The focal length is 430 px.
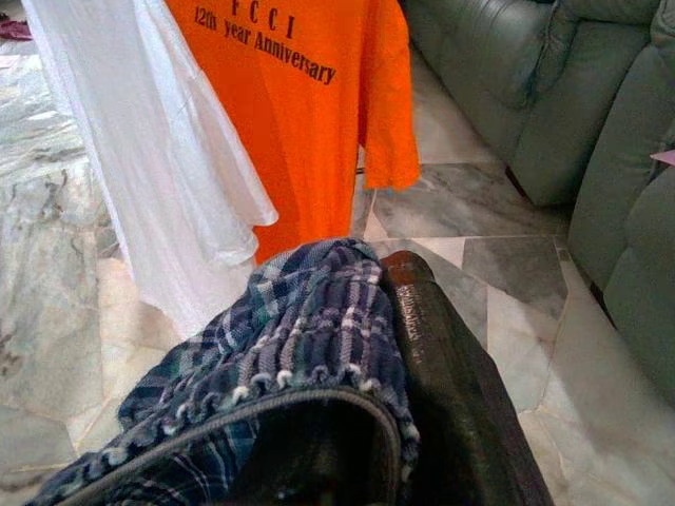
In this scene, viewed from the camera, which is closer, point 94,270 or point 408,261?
point 408,261

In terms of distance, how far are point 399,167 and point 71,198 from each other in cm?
111.5

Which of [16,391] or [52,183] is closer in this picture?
[16,391]

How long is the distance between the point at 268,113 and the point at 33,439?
76.1 centimetres

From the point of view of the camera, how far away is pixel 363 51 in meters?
0.48

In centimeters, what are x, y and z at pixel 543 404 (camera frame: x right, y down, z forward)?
(39.9, 30.3, 82.4)

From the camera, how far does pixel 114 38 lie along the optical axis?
1.466 feet

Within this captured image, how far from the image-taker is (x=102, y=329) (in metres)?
0.95

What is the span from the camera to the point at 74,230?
1155 mm

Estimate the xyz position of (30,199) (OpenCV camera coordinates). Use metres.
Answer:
(-0.913, -0.145, 1.250)

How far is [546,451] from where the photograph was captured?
77.6cm

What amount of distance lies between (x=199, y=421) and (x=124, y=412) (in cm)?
3.4

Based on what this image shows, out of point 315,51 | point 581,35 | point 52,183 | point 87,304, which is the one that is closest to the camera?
point 315,51

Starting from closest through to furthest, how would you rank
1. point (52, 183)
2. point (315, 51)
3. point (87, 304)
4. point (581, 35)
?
point (315, 51) → point (581, 35) → point (87, 304) → point (52, 183)

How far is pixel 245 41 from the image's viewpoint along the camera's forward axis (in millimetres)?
560

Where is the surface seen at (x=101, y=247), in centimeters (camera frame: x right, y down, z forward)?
(-62.1, -0.4, 111.0)

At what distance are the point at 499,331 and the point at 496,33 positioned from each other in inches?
27.54

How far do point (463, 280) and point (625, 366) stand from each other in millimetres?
361

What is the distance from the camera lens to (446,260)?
1.03 m

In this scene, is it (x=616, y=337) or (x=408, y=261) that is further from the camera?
(x=616, y=337)

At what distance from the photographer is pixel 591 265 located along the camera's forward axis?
91.7 centimetres

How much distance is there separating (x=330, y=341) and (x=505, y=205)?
118.1 centimetres

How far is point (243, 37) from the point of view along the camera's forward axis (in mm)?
558
